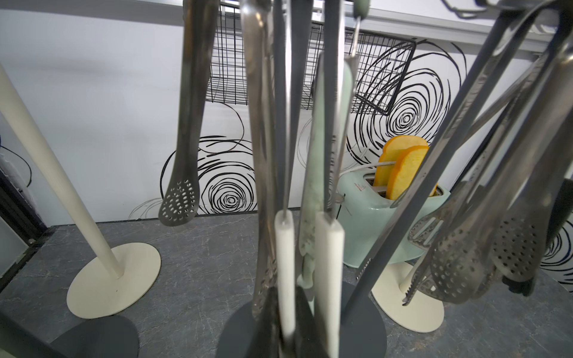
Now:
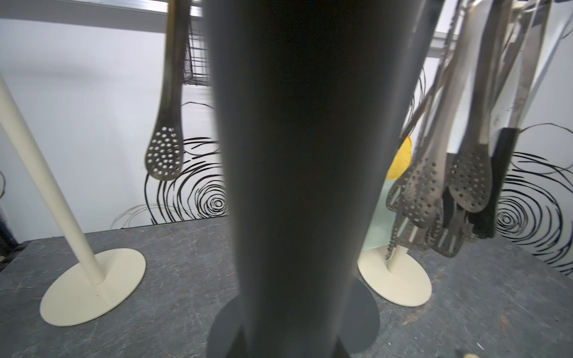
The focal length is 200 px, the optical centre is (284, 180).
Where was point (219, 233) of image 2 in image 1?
[231, 232]
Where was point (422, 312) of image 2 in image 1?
[431, 340]
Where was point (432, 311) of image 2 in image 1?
[442, 340]
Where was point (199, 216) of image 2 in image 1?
[212, 211]
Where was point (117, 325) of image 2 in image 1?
[134, 323]
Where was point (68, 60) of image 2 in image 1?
[83, 55]
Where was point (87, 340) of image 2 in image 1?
[107, 336]
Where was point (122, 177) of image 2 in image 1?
[139, 172]
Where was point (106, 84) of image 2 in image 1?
[122, 81]
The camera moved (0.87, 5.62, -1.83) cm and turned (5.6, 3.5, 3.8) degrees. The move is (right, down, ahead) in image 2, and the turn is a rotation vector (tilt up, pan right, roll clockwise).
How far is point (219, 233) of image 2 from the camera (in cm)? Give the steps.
In image 1: (231, 232)
Lens distortion: small
Without the rotation = (231, 232) rotated by (-5.6, -3.5, -3.8) degrees = (220, 259)
Parallax in y = 259 − 233 = 26 px
Pixels from centre = 259 − 180 = 79 px
Depth = (focal length × move down − pixels from centre × move ahead) ÷ parallax = (200 × 5.62 − 79 × (-1.83)) ÷ 26 = (1124 − (-144.57)) ÷ 26 = 1268.57 ÷ 26 = 48.8 cm
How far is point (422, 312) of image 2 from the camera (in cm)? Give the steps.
In image 1: (431, 340)
Lens distortion: small, but non-square pixels can throw off triangulation
Depth by eye ≈ 35.0 cm
